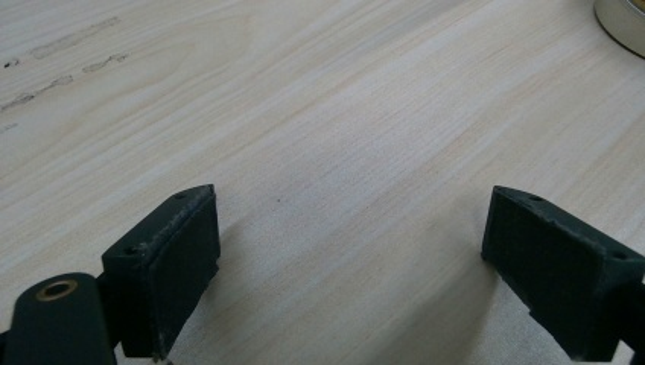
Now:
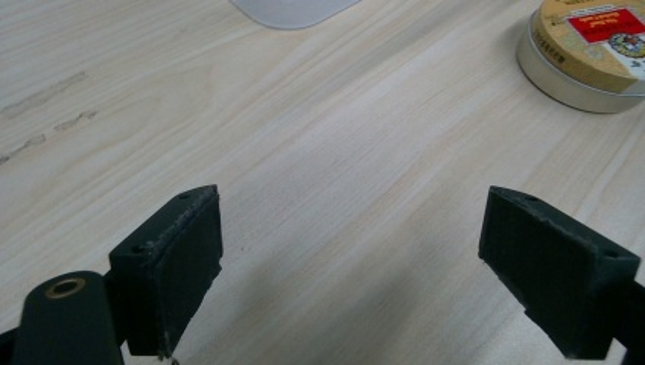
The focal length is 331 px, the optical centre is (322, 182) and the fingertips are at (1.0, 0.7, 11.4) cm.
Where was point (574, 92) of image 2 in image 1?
out of view
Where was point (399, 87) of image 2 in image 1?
[458, 40]
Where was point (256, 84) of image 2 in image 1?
[298, 33]
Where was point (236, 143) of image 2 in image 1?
[273, 91]
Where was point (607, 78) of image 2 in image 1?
out of view
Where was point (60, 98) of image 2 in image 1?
[90, 40]
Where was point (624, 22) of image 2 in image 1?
out of view
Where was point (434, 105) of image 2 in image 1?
[499, 60]
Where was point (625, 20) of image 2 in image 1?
out of view
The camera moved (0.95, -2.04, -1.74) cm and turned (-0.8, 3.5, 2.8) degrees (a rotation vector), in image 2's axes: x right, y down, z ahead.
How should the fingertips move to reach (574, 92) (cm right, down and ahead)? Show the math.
Match in image 1: out of view, so can't triangulate
Estimated depth ≈ 15.8 cm
Right of the camera = (x − centre x) × depth ÷ focal length = (574 − 322) × 15.8 ÷ 331 = 12.0 cm
Down from the camera = (y − centre y) × depth ÷ focal length = (92 − 182) × 15.8 ÷ 331 = -4.3 cm
From the fingertips = (right, down, depth) − fingertips = (12.0, -4.3, 15.8) − (1.0, 0.7, 11.4) = (11.0, -5.0, 4.4) cm
Would the fingertips close on that exact spot? no
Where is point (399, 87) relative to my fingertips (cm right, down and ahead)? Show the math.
Match in image 1: (458, 40)
Lens distortion: small
Corrected for the turn = (458, 40) rotated by (0.8, -3.5, -2.8) degrees = (429, 32)
Shift in y = 32 − 87 = -55 px
Pixels from centre = 32 − 182 = -150 px
Depth = (focal length × move down − pixels from centre × move ahead) ÷ shift = (331 × (-2.04) − (-150) × (-1.74)) ÷ (-55) = (-675.24 − 261) ÷ (-55) = -936.24 ÷ (-55) = 17.0 cm
Right of the camera = (x − centre x) × depth ÷ focal length = (399 − 322) × 17.0 ÷ 331 = 4.0 cm
Down from the camera = (y − centre y) × depth ÷ focal length = (87 − 182) × 17.0 ÷ 331 = -4.9 cm
From the fingertips = (right, down, depth) − fingertips = (4.0, -4.9, 17.0) − (1.0, 0.7, 11.4) = (3.0, -5.6, 5.6) cm
Would the fingertips close on that exact spot? no
